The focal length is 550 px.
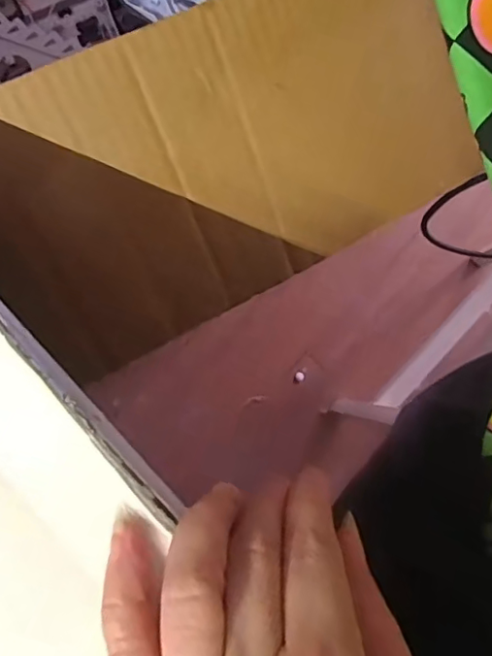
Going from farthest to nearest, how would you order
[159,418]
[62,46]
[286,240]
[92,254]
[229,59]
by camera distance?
[159,418], [62,46], [286,240], [92,254], [229,59]

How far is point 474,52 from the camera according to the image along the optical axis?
0.23 metres

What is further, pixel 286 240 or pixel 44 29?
pixel 44 29

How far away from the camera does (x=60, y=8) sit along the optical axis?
407 millimetres

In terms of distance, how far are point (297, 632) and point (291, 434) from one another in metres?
0.76

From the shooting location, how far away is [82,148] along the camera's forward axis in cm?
26.8

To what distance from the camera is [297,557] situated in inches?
7.60

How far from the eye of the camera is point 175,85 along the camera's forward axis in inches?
10.47

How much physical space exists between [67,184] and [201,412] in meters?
0.67

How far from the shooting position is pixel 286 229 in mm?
340

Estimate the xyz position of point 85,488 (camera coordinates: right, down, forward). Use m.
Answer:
(-0.051, 0.048, 0.194)

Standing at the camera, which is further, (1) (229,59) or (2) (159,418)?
(2) (159,418)

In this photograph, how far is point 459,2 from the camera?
0.729 ft

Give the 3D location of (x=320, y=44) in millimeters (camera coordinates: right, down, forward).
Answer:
(41, -158, 278)

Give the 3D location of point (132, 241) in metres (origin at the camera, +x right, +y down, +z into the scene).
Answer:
(-0.064, -0.052, 0.308)

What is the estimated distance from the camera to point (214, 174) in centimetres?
30.2

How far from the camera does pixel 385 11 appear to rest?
0.28 m

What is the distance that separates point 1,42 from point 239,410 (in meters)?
0.66

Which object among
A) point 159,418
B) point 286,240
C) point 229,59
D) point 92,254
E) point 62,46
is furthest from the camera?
point 159,418

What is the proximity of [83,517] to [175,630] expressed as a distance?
44mm

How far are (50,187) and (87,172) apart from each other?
2.0 cm

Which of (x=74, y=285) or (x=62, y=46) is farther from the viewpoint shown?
(x=62, y=46)

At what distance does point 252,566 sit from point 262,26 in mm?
241
